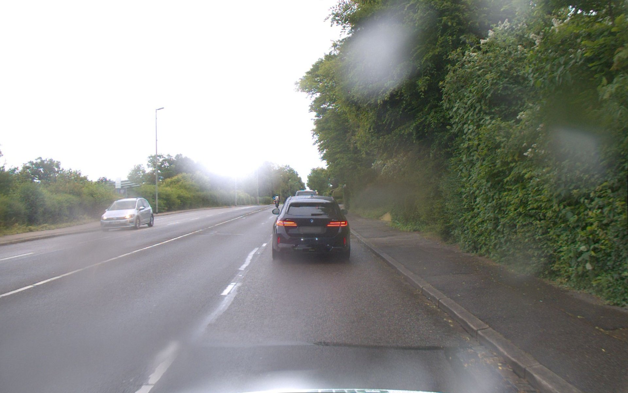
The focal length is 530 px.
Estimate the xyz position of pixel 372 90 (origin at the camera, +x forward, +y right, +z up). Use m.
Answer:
(13.20, 1.33, 2.44)

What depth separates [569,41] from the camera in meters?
6.84

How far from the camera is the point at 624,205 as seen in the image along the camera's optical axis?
6149 millimetres

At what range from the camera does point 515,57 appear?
9788 mm

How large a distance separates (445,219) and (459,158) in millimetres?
3036

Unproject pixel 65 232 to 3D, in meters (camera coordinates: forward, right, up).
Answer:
(25.87, -12.41, -1.84)

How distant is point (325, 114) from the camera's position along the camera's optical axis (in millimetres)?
42963

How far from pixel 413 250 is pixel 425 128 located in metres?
3.05

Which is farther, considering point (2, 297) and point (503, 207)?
point (503, 207)

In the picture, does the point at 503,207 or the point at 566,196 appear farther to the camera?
the point at 503,207

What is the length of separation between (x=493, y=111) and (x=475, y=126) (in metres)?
0.45

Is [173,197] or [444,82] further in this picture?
[173,197]

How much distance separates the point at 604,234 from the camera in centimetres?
657

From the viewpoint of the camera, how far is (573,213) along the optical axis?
7282 mm

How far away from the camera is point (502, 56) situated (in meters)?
10.0

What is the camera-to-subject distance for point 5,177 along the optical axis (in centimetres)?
3141

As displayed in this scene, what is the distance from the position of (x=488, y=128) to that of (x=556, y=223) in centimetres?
197

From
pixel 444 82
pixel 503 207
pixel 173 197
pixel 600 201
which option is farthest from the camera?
pixel 173 197

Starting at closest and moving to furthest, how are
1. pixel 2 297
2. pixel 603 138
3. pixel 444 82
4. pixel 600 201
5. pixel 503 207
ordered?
pixel 603 138, pixel 600 201, pixel 2 297, pixel 503 207, pixel 444 82

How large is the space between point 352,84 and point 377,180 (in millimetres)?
21922

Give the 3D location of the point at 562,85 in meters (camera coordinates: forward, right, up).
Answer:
(6.74, 3.11, 1.31)

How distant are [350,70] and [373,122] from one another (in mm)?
2136

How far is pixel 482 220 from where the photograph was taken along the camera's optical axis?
1116 centimetres
